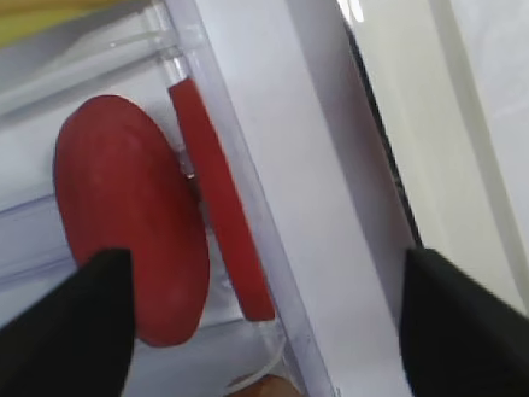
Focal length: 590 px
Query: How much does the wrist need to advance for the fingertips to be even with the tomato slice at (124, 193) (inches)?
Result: ~2.4in
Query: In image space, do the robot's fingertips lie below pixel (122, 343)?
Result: no
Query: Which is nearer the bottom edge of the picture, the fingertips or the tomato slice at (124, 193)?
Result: the fingertips
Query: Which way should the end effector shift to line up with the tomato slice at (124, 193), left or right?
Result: left
